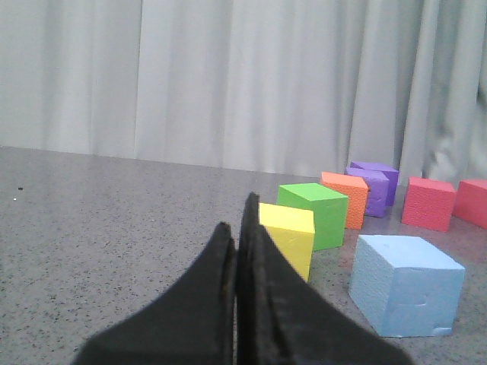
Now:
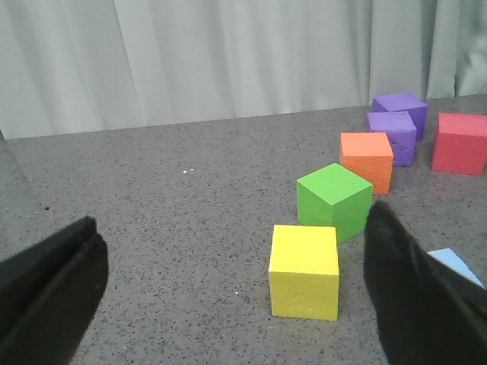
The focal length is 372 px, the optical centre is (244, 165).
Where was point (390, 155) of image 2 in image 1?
[365, 188]
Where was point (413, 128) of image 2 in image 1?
[386, 179]
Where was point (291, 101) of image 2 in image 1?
[275, 162]
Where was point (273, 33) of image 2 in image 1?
[270, 98]
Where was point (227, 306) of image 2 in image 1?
hidden
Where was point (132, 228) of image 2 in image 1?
[105, 213]
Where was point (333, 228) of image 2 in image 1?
[311, 211]
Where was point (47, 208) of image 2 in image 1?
[20, 188]
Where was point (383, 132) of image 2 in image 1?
[360, 177]
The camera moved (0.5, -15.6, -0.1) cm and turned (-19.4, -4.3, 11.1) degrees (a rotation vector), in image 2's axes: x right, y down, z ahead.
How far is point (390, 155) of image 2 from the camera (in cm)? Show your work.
In image 1: (365, 188)
Lens distortion: small
Corrected for the turn = (365, 188) rotated by (19.4, 4.3, -11.1) degrees = (393, 30)
Shift in y = 30 - 155 = -125 px
Pixels from centre = 30 - 165 = -135 px
Depth = (focal length * move down - pixels from centre * move ahead) / shift = (372 * (-15.6) - (-135) * (-0.1)) / (-125) = (-5803.2 - 13.5) / (-125) = -5816.7 / (-125) = 46.5 cm
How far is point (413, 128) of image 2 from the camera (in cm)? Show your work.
In image 1: (386, 179)
Lens distortion: small
Corrected for the turn = (386, 179) rotated by (19.4, 4.3, -11.1) degrees = (416, 14)
Shift in y = 14 - 128 = -114 px
Pixels from centre = 14 - 165 = -151 px
Depth = (focal length * move down - pixels from centre * move ahead) / shift = (372 * (-15.6) - (-151) * (-0.1)) / (-114) = (-5803.2 - 15.1) / (-114) = -5818.3 / (-114) = 51.0 cm
